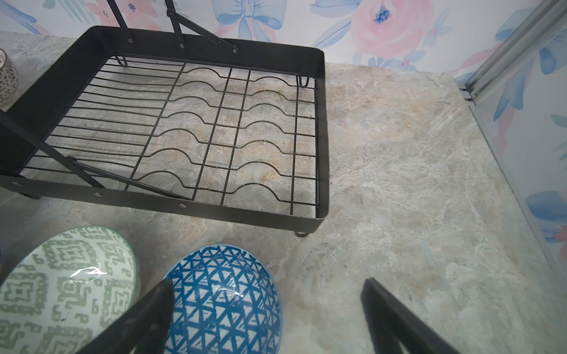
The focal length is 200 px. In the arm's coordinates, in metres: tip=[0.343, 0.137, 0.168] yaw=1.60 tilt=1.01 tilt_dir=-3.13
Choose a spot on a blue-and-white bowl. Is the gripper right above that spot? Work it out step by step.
Blue-and-white bowl: at (227, 311)
Going straight down, the gripper lands at: (263, 297)
Offset right in the picture ≈ -0.028 m
Offset up in the picture ≈ -0.009 m
Picture right, in the arm's axes = (cos(yaw), sin(yaw)) = (cos(1.60), sin(1.60)) = (-0.029, 1.000)
Picture up, in the arm's axes = (-sin(yaw), cos(yaw)) = (-1.000, -0.029)
Move = offset right × picture right + offset up × picture up = -0.028 × (-0.029, 1.000) + (-0.009) × (-1.000, -0.029) = (0.010, -0.028) m
New position = tip + move = (0.343, 0.137) + (0.010, -0.028) = (0.353, 0.109) m
Distance to move = √(0.010² + (-0.028)²) = 0.030 m
Lined up (within 0.02 m)? 0.030 ≥ 0.02, so no
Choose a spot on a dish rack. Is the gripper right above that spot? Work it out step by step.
Dish rack: at (166, 122)
Going straight down, the gripper lands at: (263, 297)
Offset right in the picture ≈ -0.165 m
Offset up in the picture ≈ 0.247 m
Picture right, in the arm's axes = (cos(yaw), sin(yaw)) = (cos(1.60), sin(1.60)) = (-0.029, 1.000)
Picture up, in the arm's axes = (-sin(yaw), cos(yaw)) = (-1.000, -0.029)
Move = offset right × picture right + offset up × picture up = -0.165 × (-0.029, 1.000) + 0.247 × (-1.000, -0.029) = (-0.242, -0.172) m
New position = tip + move = (0.343, 0.137) + (-0.242, -0.172) = (0.101, -0.035) m
Distance to move = √((-0.242)² + (-0.172)²) = 0.297 m
Lined up (within 0.02 m)? 0.297 ≥ 0.02, so no
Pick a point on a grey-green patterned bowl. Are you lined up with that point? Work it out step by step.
Grey-green patterned bowl: at (69, 289)
Going straight down, the gripper lands at: (263, 297)
Offset right in the picture ≈ -0.209 m
Offset up in the picture ≈ 0.010 m
Picture right, in the arm's axes = (cos(yaw), sin(yaw)) = (cos(1.60), sin(1.60)) = (-0.029, 1.000)
Picture up, in the arm's axes = (-sin(yaw), cos(yaw)) = (-1.000, -0.029)
Move = offset right × picture right + offset up × picture up = -0.209 × (-0.029, 1.000) + 0.010 × (-1.000, -0.029) = (-0.004, -0.209) m
New position = tip + move = (0.343, 0.137) + (-0.004, -0.209) = (0.339, -0.072) m
Distance to move = √((-0.004)² + (-0.209)²) = 0.209 m
Lined up (within 0.02 m)? 0.209 ≥ 0.02, so no
